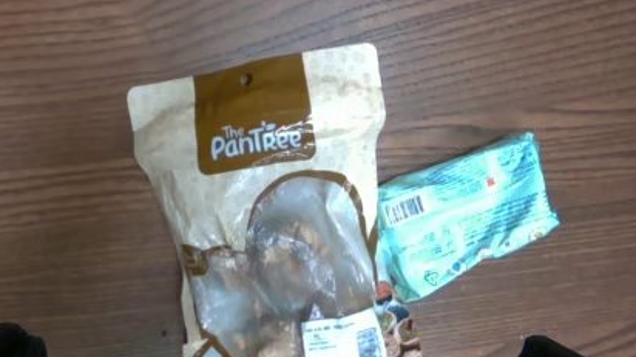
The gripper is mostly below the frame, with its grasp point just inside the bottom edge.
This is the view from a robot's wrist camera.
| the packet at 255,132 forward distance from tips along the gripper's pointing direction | 20.2 centimeters |
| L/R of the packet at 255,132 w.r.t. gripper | left |
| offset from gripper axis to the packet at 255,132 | left by 1.2 centimeters and down by 3.2 centimeters |
